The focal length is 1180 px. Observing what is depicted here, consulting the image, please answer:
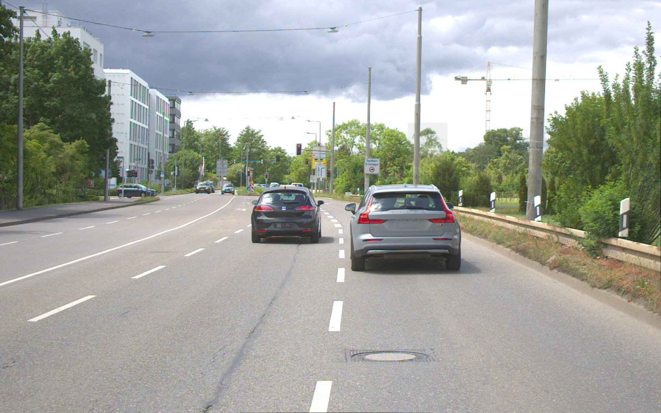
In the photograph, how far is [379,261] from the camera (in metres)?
19.4

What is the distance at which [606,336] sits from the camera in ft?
37.7

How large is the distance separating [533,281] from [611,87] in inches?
123

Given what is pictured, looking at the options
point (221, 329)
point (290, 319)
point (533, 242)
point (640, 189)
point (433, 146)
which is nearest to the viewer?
point (221, 329)

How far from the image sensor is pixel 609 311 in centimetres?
1379

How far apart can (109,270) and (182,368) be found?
10.7 meters

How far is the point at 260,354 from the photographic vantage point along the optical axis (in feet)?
34.6

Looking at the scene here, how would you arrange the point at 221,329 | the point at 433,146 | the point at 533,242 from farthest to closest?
the point at 433,146, the point at 533,242, the point at 221,329

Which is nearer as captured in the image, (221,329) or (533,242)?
(221,329)

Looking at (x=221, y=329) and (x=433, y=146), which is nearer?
(x=221, y=329)

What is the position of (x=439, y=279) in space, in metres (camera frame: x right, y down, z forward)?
(1.73, 1.19, 18.30)

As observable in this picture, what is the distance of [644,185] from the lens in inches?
681

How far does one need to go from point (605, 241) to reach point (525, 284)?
1.58 meters

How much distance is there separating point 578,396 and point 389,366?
1855 mm

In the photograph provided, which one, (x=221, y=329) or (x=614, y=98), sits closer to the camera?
(x=221, y=329)

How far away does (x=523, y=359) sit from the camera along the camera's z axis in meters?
10.1

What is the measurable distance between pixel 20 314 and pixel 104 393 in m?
5.46

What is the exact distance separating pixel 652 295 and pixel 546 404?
554cm

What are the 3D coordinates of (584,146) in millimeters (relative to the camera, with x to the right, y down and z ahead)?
(4411, -952, 20282)

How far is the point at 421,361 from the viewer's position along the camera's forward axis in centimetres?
1019

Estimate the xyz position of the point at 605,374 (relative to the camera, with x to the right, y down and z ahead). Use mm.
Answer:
(2192, 1349, 9317)

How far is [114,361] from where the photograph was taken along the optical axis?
995cm

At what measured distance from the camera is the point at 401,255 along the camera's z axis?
18.7 m
